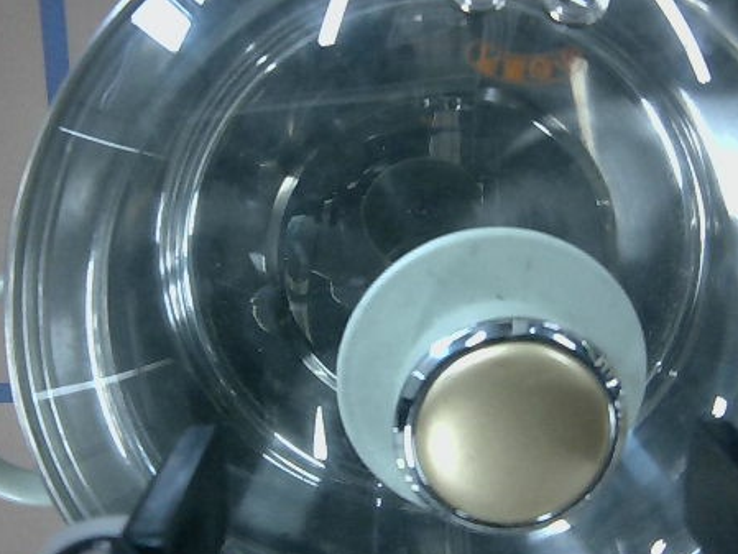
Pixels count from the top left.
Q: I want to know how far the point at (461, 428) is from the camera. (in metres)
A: 0.128m.
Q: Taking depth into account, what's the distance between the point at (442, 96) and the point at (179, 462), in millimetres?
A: 172mm.
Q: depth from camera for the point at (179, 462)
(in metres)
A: 0.128m.
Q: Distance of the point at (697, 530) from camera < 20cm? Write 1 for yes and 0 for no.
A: 1
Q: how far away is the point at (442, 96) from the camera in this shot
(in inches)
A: 10.3in.
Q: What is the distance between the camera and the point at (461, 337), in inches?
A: 5.1in.
